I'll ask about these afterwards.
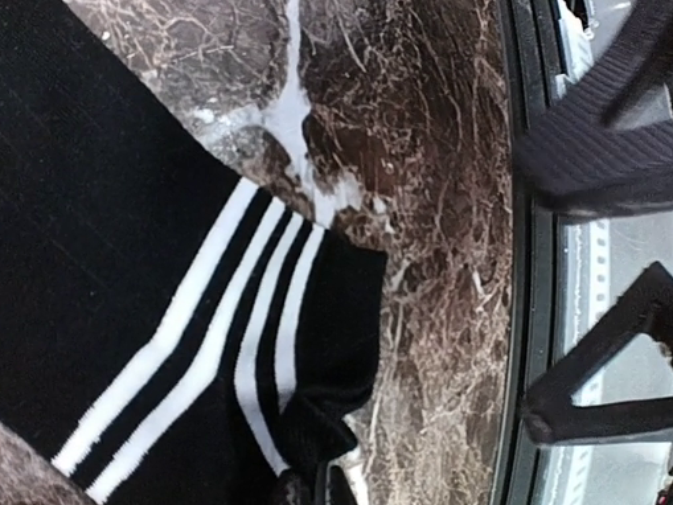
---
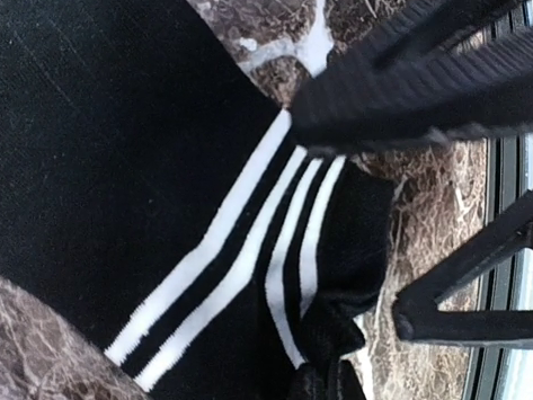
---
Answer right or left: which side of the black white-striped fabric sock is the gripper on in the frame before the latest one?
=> right
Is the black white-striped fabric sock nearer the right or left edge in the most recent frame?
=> left
